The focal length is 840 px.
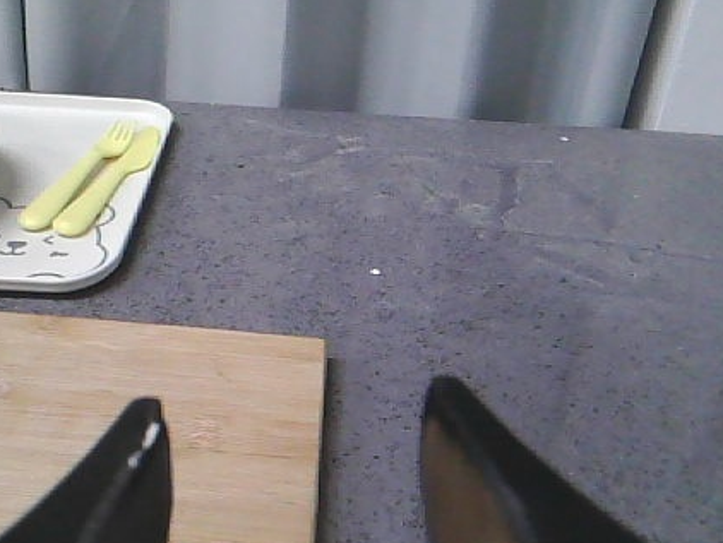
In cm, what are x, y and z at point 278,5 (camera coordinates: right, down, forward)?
(-6.9, -22.1, 68.7)

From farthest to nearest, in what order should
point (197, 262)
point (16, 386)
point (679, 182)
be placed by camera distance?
1. point (679, 182)
2. point (197, 262)
3. point (16, 386)

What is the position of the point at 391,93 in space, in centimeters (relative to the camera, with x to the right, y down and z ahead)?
(2.7, -15.8, 74.4)

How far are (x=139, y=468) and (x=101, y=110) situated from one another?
63.0 cm

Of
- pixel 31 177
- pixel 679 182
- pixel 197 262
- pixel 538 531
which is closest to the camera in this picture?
pixel 538 531

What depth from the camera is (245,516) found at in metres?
0.345

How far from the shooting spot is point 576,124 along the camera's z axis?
2.501ft

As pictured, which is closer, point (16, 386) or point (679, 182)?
point (16, 386)

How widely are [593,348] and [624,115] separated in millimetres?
349

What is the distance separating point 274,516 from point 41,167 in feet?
1.185

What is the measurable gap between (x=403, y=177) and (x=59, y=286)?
27.6 centimetres

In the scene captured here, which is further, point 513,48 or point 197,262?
point 513,48

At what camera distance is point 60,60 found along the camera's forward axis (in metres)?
0.710

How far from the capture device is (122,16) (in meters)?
0.720

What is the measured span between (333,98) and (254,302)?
312mm

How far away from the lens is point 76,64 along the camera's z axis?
2.360 ft

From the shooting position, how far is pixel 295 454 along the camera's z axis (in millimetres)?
376

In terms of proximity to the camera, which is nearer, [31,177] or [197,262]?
[197,262]

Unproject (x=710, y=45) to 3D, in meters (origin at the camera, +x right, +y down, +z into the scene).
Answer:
(0.279, -0.183, 0.703)

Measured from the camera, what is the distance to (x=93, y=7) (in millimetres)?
698

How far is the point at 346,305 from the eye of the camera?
0.497 m

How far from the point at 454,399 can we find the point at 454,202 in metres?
0.510

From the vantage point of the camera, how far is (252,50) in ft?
2.349
